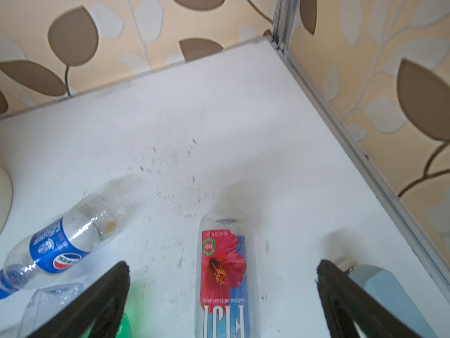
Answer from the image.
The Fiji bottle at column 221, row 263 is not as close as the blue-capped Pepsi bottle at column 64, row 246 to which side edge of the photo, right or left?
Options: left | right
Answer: left
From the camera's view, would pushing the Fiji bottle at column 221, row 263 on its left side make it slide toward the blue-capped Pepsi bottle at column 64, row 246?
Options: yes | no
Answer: no
